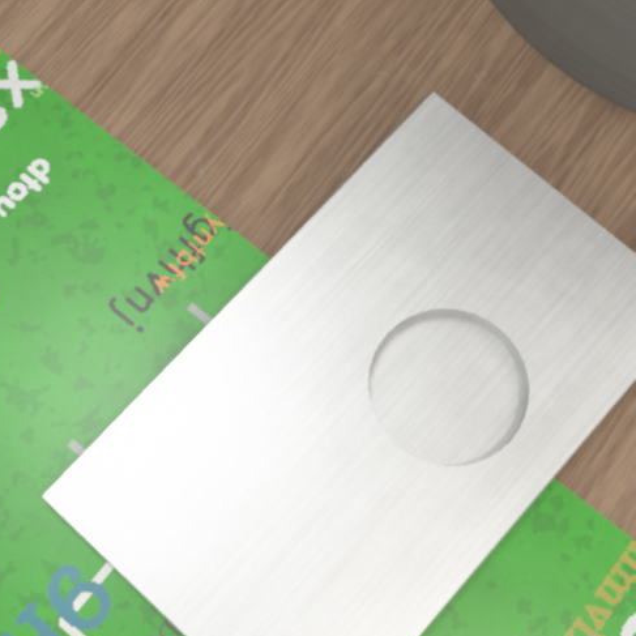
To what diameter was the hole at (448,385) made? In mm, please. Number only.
54
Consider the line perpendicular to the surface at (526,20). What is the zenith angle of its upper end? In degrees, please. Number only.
85
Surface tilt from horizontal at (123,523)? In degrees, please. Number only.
0
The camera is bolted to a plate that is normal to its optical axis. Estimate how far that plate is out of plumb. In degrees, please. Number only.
74
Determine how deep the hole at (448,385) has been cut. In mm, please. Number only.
8
